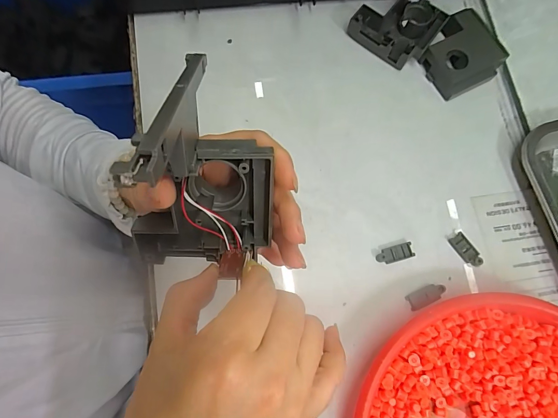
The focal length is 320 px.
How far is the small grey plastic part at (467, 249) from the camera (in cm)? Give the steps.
Opposite edges: (452, 234), (479, 266)
True size ~ 4.0 cm
Size in pixels = sqrt((479 - 452)**2 + (266 - 234)**2) = 42 px
Depth = focal length * true size / size in pixels = 320 * 4.0 / 42 = 30.5 cm
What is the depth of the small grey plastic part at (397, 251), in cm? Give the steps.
Opposite edges: (375, 258), (412, 248)
True size ~ 3.6 cm
Size in pixels = sqrt((412 - 375)**2 + (258 - 248)**2) = 38 px
Depth = focal length * true size / size in pixels = 320 * 3.6 / 38 = 30.3 cm
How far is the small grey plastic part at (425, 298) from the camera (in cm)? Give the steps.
Opposite edges: (409, 305), (445, 286)
True size ~ 3.8 cm
Size in pixels = sqrt((445 - 409)**2 + (305 - 286)**2) = 41 px
Depth = focal length * true size / size in pixels = 320 * 3.8 / 41 = 29.7 cm
